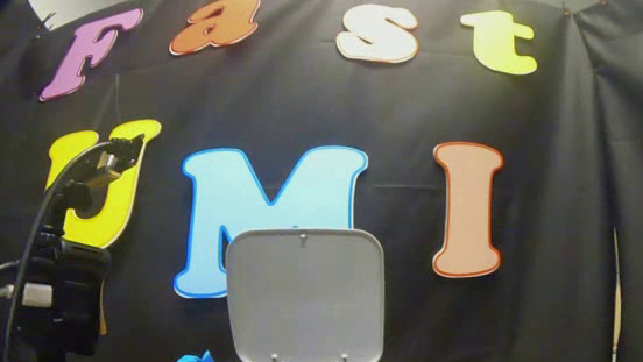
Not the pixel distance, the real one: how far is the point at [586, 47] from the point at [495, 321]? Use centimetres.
The straight-line distance between the point at [586, 47] and the point at [495, 321] is 87.0 cm.

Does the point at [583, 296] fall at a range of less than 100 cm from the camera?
yes

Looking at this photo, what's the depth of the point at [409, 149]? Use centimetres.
The image puts the point at [409, 149] at a depth of 70.4 cm.

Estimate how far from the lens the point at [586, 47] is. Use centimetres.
In camera coordinates, the point at [586, 47] has a depth of 78.4 cm.

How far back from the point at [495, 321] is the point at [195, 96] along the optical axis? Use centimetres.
From the camera, the point at [195, 96] is more distant than the point at [495, 321] by 12.8 cm.

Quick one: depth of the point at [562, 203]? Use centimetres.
The image puts the point at [562, 203] at a depth of 67.0 cm.

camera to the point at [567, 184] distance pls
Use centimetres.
In camera coordinates, the point at [567, 184] has a depth of 67.5 cm.

